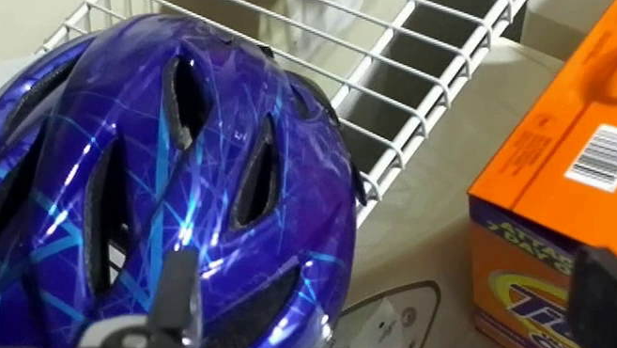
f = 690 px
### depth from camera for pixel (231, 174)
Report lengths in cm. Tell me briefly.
Looking through the camera, pixel (231, 174) is about 27.3 centimeters away.

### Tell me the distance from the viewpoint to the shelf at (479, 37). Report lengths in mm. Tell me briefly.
From where the picture was taken, the shelf at (479, 37) is about 433 millimeters away.

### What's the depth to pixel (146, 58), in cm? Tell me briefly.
In this image, the depth of pixel (146, 58) is roughly 29.3 centimeters.

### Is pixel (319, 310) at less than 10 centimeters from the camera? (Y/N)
N

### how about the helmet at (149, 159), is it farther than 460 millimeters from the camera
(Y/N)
N

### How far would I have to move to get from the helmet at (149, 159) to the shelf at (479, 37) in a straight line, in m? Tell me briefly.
From the helmet at (149, 159) to the shelf at (479, 37) it is 0.247 meters.

